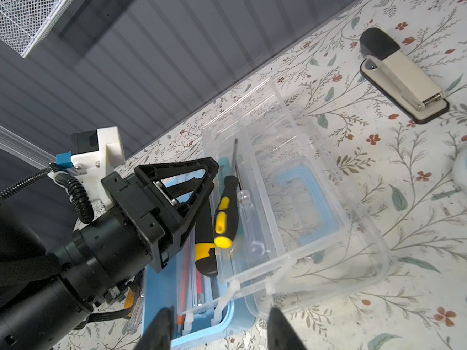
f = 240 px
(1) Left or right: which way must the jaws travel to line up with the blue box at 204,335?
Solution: left
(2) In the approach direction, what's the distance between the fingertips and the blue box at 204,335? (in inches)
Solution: 4.4
